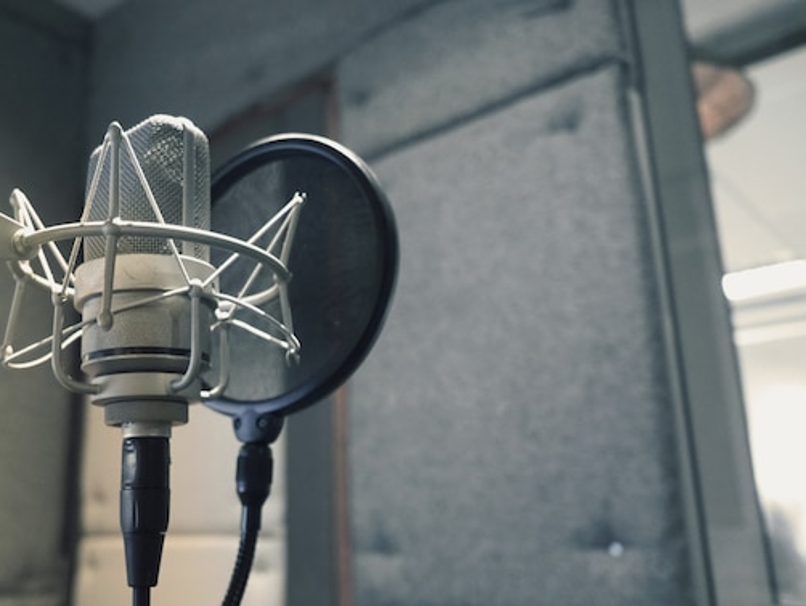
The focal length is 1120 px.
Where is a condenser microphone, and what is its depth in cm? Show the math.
Location: (145, 274)
Edges: (142, 421), (154, 116)
Size in the image = sqrt((154 - 142)**2 + (421 - 116)**2) = 305 px
True size ~ 13.4 cm
Depth = focal length * true size / size in the image = 1120 * 13.4 / 305 = 49.2 cm
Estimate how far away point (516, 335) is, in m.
0.800
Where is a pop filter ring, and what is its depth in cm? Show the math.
Location: (384, 269)
Edges: (317, 401), (320, 137)
Size in the image = sqrt((320 - 317)**2 + (401 - 137)**2) = 264 px
True size ~ 13.5 cm
Depth = focal length * true size / size in the image = 1120 * 13.5 / 264 = 57.3 cm
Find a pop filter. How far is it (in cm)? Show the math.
Location: (317, 266)
Edges: (294, 410), (317, 137)
Size in the image = sqrt((317 - 294)**2 + (410 - 137)**2) = 274 px
True size ~ 14.5 cm
Depth = focal length * true size / size in the image = 1120 * 14.5 / 274 = 59.3 cm
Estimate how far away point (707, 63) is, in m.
0.780
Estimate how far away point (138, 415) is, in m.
0.483
